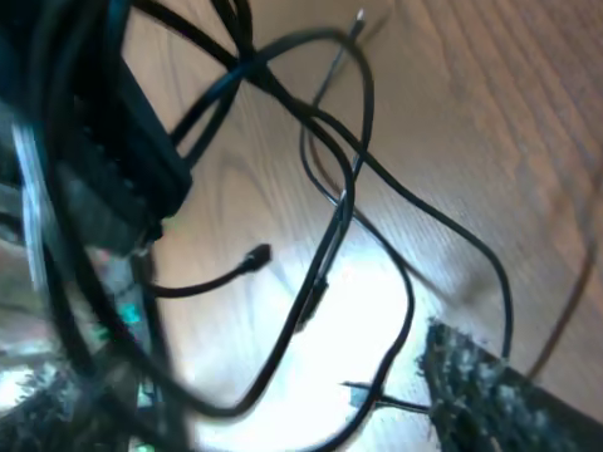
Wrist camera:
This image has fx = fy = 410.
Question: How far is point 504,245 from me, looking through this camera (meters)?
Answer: 0.271

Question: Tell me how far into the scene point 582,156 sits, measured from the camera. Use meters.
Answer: 0.253

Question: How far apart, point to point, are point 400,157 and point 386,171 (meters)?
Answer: 0.015

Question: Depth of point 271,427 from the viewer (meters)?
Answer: 0.361

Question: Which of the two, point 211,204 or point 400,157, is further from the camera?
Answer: point 211,204

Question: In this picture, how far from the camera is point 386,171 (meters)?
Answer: 0.326

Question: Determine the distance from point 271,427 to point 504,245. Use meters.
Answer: 0.245

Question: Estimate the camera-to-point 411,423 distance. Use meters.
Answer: 0.292

